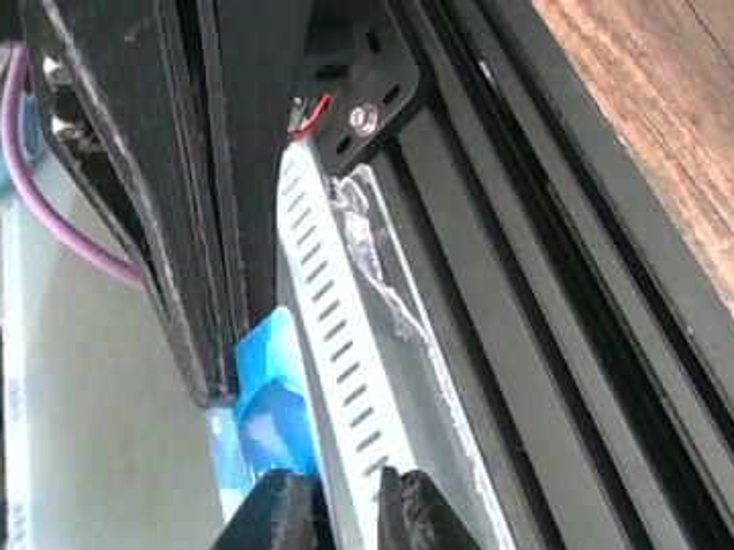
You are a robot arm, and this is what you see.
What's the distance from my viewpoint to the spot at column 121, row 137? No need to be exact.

12 centimetres

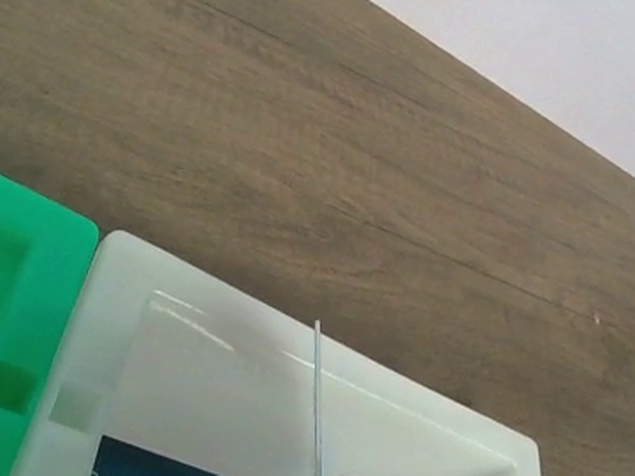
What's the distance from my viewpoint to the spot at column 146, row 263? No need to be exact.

12 centimetres

